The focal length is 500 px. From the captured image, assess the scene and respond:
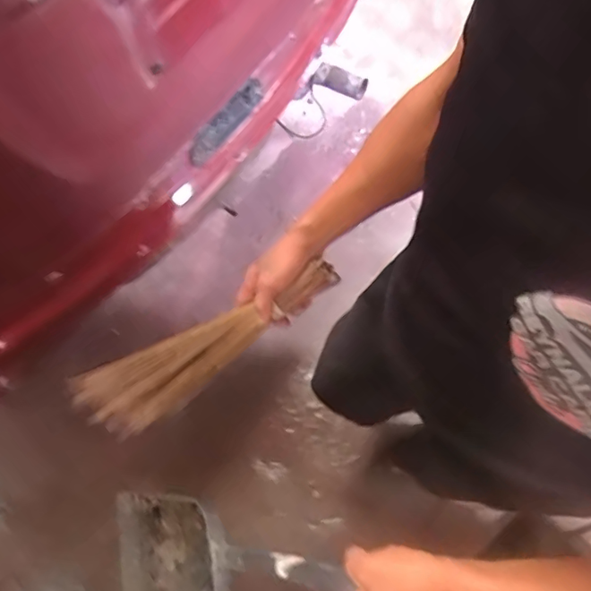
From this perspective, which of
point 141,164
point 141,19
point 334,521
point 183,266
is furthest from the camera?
point 183,266

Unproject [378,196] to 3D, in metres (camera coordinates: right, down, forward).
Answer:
(0.093, -0.111, 0.562)

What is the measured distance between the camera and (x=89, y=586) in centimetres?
133.1

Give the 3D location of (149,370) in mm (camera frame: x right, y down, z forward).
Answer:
(-214, 109, 729)

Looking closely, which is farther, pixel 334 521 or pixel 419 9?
pixel 419 9

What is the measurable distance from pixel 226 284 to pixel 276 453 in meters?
0.566

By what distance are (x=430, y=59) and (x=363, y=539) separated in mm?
1747

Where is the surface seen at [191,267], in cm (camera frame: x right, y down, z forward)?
(-32.2, -8.7, 154.3)

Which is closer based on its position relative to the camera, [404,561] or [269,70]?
[404,561]

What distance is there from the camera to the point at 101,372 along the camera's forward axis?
2.481 feet

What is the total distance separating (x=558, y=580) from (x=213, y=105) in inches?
31.94

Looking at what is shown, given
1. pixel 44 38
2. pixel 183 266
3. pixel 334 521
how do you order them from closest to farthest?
pixel 44 38 < pixel 334 521 < pixel 183 266

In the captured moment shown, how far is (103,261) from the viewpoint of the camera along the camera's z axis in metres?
0.869

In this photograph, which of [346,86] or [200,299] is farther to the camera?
[200,299]

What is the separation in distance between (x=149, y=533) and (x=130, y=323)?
2.159 ft

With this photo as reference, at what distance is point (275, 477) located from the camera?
130.8cm

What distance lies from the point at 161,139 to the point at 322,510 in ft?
3.202

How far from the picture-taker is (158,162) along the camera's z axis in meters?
0.830

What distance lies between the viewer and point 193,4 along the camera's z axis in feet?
2.413

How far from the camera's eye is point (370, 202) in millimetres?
570

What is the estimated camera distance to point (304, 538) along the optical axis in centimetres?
125.2

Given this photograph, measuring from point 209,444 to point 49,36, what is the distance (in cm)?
119.6

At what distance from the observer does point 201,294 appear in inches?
62.19
